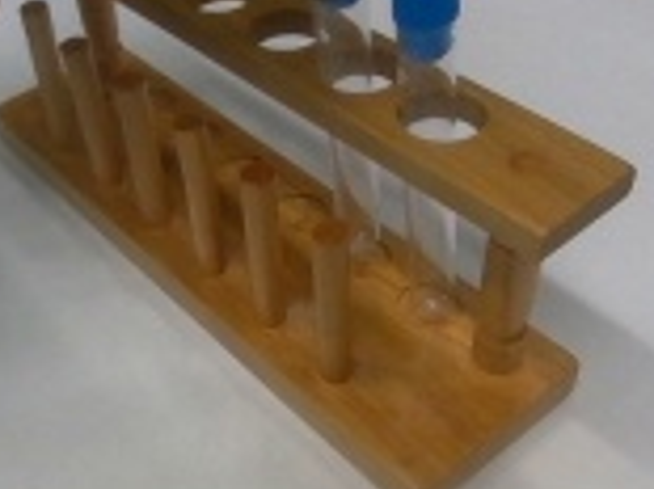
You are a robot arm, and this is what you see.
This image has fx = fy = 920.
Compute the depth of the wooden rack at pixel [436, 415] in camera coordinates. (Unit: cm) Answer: Somewhere near 25.8 centimetres.
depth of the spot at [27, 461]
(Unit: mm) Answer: Approximately 262 millimetres.
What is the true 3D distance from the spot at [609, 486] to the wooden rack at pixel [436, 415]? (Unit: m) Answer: I get 0.052 metres.
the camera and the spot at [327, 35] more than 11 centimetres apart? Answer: yes
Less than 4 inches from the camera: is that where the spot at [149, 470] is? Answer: no
